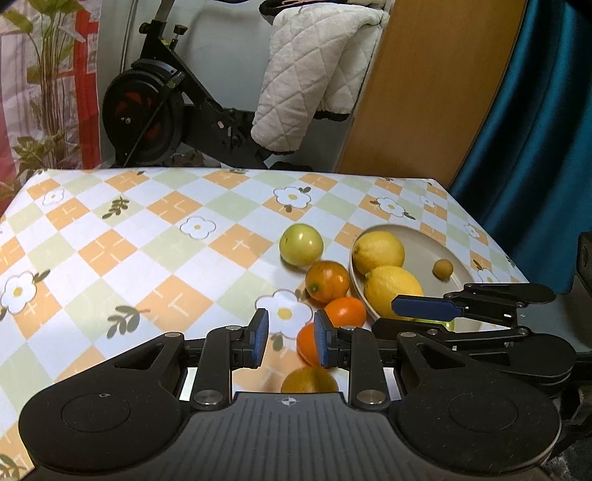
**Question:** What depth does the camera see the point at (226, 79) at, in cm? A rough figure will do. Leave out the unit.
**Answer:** 109

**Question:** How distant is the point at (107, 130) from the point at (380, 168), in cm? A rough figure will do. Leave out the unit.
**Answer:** 119

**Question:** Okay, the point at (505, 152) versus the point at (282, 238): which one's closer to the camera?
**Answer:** point at (282, 238)

